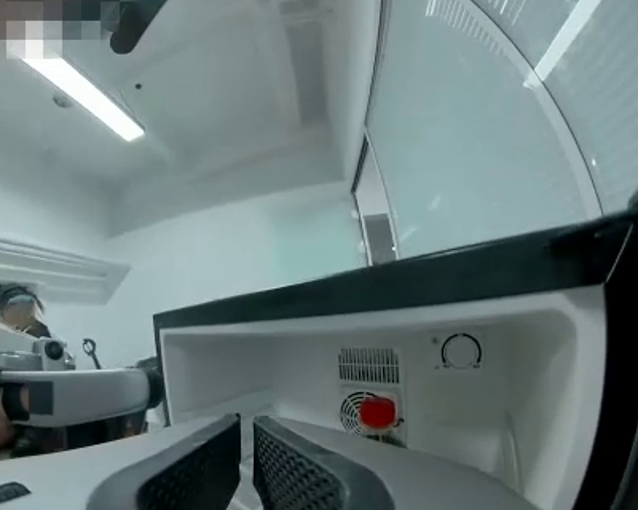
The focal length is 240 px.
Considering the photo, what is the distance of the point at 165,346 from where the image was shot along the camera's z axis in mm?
248

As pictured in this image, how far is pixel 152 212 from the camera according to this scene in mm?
2490

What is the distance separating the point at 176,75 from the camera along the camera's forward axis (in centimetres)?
168.7

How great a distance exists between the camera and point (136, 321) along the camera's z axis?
2176 mm

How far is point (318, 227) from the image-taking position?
2425mm

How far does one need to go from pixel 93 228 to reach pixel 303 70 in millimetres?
2928

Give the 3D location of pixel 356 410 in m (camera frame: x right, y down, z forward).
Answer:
(0.064, 0.214, 0.306)

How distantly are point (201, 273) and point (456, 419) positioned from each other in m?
2.499

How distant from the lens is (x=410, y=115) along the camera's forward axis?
99.8cm

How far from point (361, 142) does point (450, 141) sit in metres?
1.088

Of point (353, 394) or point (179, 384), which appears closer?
point (179, 384)

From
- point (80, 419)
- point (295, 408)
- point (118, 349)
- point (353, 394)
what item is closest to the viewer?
point (80, 419)

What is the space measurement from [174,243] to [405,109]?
2469 millimetres

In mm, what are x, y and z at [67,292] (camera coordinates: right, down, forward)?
(-2682, 317, 1686)

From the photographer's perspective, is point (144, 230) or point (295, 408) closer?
point (295, 408)

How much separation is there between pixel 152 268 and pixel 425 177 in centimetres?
271.3

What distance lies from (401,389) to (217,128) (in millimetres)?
2950

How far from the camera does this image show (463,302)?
0.097 metres

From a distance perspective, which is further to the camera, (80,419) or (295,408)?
(295,408)

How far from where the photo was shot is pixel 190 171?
2.610 m

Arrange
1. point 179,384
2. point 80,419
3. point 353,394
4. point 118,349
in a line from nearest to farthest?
point 80,419 → point 179,384 → point 353,394 → point 118,349

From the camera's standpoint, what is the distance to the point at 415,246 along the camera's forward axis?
1.216 meters

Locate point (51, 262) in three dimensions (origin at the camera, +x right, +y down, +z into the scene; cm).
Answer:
(-260.1, -4.2, 147.2)
